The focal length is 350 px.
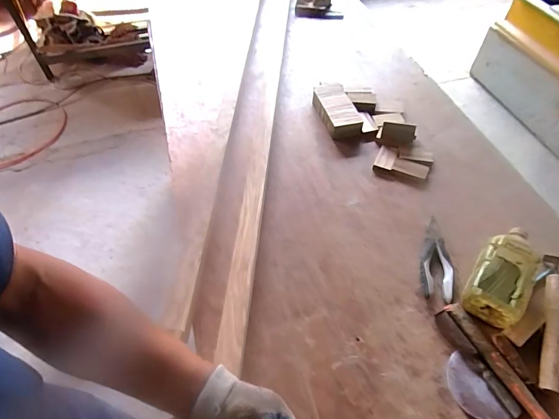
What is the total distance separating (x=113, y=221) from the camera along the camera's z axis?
170.2cm

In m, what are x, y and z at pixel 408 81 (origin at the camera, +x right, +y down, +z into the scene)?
(0.387, -0.384, 1.095)

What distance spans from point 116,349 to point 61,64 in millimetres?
2503

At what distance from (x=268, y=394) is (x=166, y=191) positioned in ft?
5.188

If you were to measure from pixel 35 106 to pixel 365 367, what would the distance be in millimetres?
2449

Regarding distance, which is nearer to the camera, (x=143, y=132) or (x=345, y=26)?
(x=345, y=26)

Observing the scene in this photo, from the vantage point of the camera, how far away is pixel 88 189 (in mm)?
1754

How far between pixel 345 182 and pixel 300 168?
120 millimetres

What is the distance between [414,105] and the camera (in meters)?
1.054

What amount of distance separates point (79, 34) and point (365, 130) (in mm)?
2276

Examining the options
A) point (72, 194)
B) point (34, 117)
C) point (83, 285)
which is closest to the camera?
point (83, 285)

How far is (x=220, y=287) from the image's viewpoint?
2.281ft

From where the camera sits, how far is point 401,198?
0.846 m

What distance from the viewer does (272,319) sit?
65.2 centimetres

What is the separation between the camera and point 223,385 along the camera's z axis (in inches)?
15.27

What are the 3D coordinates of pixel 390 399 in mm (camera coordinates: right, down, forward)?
(181, 312, 572)

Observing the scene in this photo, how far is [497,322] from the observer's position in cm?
62.7

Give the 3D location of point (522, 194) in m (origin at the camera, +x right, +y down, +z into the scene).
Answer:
(0.564, -0.032, 0.843)

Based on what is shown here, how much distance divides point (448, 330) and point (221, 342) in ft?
1.313

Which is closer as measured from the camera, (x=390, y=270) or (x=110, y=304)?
(x=110, y=304)

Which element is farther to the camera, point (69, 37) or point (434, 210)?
point (69, 37)

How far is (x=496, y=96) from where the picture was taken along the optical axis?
87.15 inches

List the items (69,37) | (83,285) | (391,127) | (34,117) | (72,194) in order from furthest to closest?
(69,37), (34,117), (72,194), (391,127), (83,285)
